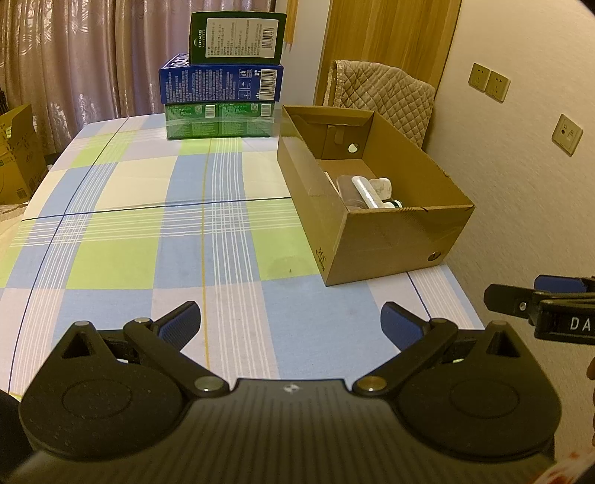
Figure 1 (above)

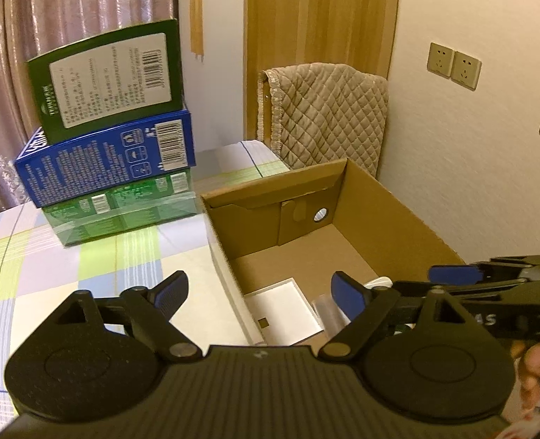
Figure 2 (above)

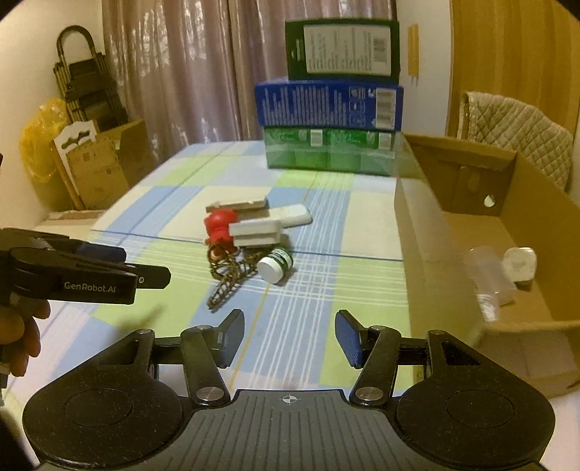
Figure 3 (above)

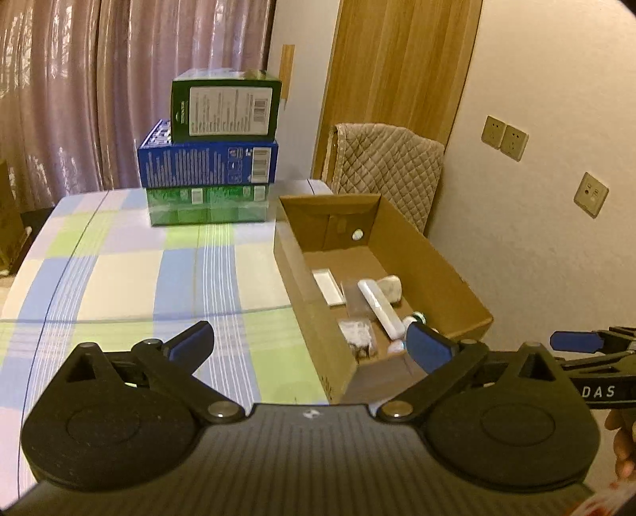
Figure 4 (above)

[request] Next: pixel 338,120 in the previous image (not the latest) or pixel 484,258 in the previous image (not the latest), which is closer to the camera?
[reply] pixel 484,258 in the previous image (not the latest)
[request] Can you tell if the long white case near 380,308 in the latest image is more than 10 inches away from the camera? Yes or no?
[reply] yes
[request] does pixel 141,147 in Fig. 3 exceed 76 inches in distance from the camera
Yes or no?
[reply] no
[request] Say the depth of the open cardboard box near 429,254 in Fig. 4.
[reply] 17.8 inches
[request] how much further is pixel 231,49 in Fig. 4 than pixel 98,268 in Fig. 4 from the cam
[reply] 28.6 inches
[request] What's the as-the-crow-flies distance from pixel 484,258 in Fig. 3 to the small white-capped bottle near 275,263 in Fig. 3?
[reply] 10.0 inches
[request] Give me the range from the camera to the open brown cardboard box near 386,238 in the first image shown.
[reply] 12.8 inches
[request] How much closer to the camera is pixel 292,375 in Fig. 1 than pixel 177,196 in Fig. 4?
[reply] 10.9 inches
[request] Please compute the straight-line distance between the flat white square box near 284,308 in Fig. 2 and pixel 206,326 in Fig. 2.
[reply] 4.0 inches
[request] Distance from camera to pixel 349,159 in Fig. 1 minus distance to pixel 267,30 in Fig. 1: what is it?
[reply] 6.2 inches
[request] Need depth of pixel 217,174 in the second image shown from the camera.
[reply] 20.7 inches
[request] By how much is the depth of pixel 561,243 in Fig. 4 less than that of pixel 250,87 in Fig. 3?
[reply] 27.3 inches
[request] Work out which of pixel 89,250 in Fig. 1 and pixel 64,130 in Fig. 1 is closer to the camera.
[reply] pixel 89,250 in Fig. 1
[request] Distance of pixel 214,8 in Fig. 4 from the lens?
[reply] 38.8 inches
